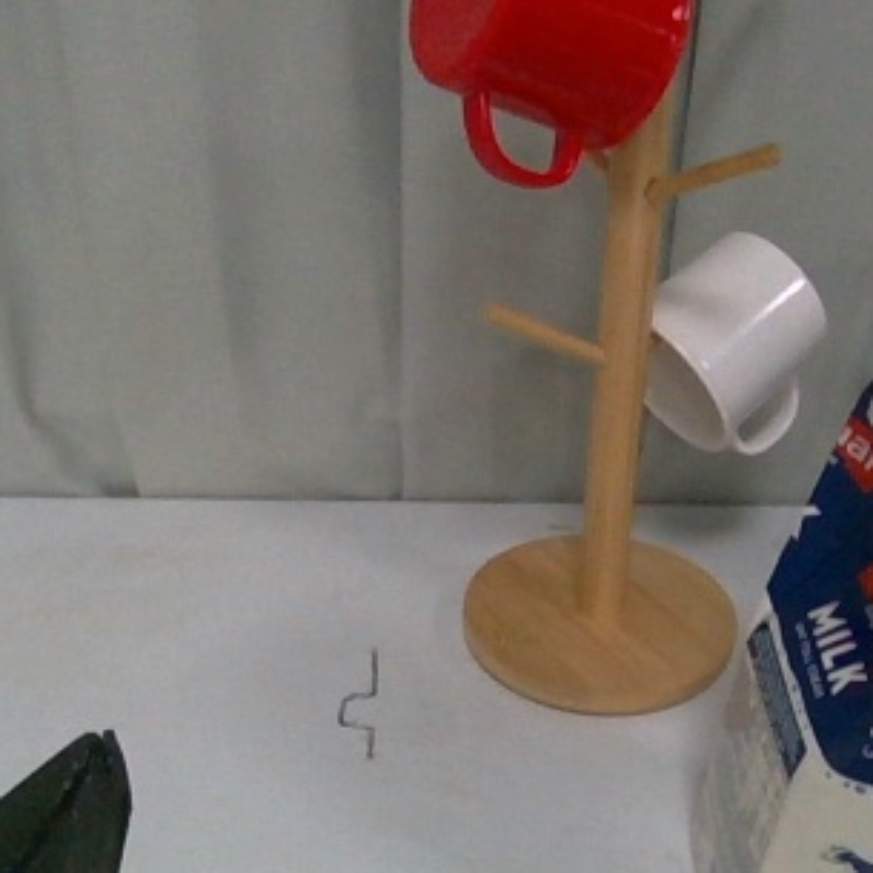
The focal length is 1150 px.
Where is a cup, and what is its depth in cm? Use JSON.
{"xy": [739, 316], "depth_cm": 45.9}
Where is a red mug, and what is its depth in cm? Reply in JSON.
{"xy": [548, 7], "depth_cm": 34.3}
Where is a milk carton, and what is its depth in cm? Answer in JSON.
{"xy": [834, 817], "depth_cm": 31.2}
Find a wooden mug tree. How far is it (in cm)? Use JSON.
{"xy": [599, 622], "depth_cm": 51.8}
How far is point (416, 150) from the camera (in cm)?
48.8
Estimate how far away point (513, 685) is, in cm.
49.2
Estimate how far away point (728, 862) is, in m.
0.373
